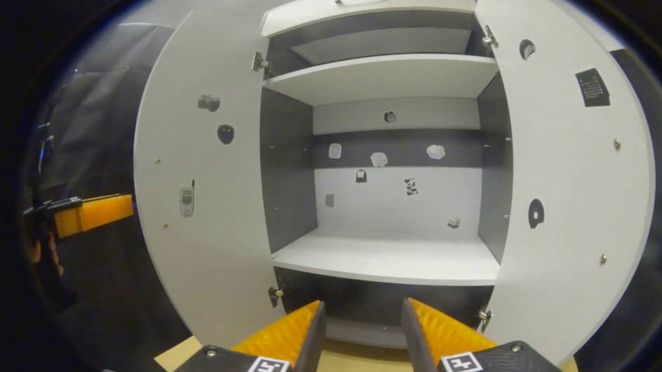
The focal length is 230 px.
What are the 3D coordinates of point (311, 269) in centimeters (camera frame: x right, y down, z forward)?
(-4.0, 17.7, 39.7)

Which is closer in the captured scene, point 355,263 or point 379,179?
point 355,263

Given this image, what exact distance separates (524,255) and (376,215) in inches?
17.42

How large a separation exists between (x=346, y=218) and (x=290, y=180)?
0.22m

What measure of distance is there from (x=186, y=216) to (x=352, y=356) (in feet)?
1.73

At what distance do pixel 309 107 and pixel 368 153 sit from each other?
23.7cm

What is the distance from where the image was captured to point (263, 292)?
400mm

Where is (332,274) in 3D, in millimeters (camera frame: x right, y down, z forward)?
(-1, 183, 380)

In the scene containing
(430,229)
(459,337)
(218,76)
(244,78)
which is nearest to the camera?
(459,337)

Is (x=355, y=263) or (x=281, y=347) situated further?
(x=355, y=263)

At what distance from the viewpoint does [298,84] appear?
0.46 metres

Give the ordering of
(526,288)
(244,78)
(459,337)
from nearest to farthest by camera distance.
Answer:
(459,337)
(526,288)
(244,78)

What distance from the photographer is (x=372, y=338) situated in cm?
39.2

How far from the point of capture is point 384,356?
39.0cm

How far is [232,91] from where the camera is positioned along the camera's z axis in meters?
0.35

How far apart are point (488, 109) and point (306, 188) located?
1.699ft

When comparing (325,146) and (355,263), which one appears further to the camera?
(325,146)

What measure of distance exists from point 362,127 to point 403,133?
11.3 centimetres

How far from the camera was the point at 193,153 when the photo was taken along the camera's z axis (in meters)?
0.29

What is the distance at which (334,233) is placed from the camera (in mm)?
603

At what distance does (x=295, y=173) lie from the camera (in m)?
0.57

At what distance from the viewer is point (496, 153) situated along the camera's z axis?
1.217 ft

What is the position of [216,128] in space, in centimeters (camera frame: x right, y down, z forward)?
(-19.3, -11.2, 32.9)
